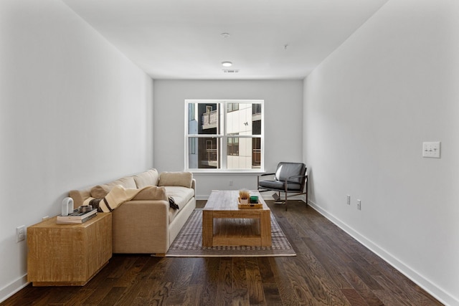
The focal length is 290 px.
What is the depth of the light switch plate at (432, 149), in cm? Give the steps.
Endpoints: (422, 150), (440, 150)
Actual span ≈ 14.4 cm
Span in pixels = 440 - 422 = 18 px
Distance = focal length · actual span / span in pixels = 290 · 14.4 / 18 = 232.0 cm
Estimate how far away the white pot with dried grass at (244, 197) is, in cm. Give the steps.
Endpoints: (244, 189), (244, 204)
Actual span ≈ 17.4 cm
Span in pixels = 204 - 189 = 15 px
Distance = focal length · actual span / span in pixels = 290 · 17.4 / 15 = 336.4 cm
